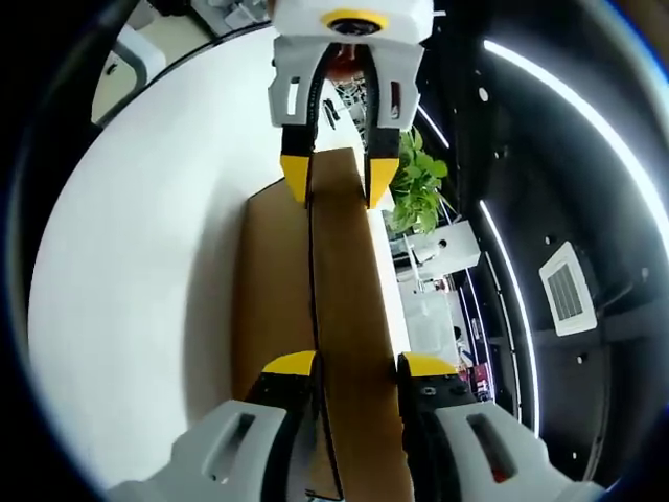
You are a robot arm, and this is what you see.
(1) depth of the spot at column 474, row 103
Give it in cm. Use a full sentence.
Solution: Along the camera's viewing axis, the spot at column 474, row 103 is 245.4 centimetres out.
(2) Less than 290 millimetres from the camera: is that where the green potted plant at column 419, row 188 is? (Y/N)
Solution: N.
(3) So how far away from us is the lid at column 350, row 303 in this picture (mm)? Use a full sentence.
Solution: From the viewpoint of this photo, the lid at column 350, row 303 is 123 millimetres away.
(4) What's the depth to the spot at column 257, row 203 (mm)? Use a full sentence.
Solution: The depth of the spot at column 257, row 203 is 233 millimetres.
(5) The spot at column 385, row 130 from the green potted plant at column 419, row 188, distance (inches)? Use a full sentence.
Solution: In the real scene, the spot at column 385, row 130 and the green potted plant at column 419, row 188 are separated by 22.7 inches, point to point.
